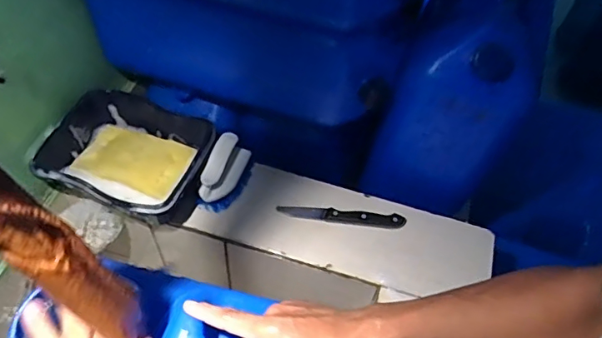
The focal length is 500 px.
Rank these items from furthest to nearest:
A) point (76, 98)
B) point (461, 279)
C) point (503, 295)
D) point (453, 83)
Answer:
point (76, 98) → point (461, 279) → point (453, 83) → point (503, 295)

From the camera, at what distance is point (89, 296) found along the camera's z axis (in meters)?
0.332

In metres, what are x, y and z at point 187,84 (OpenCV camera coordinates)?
(-0.168, -0.125, 0.741)

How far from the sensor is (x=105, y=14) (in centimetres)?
66.8

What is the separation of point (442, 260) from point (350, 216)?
139mm

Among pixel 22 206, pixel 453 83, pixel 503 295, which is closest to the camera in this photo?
pixel 22 206

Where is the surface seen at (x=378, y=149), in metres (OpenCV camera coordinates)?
(0.111, -0.028, 0.715)

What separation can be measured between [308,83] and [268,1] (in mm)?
131

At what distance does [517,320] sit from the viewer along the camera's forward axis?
1.394 ft

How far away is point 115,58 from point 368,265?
18.63 inches

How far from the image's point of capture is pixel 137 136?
2.425 feet

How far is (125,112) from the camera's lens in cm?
74.6

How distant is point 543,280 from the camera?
44.1cm

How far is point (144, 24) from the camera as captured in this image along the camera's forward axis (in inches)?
26.15

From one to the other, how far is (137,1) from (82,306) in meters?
0.434

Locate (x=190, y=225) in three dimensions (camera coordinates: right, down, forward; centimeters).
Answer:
(-15.3, 7.8, 69.6)

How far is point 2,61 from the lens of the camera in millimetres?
601

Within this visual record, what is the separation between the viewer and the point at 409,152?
0.707 m

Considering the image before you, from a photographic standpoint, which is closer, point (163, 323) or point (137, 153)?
point (163, 323)

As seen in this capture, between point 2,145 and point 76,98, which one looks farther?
point 76,98

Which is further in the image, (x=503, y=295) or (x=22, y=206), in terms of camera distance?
(x=503, y=295)

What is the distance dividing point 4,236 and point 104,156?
457mm

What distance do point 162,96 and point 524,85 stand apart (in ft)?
1.732
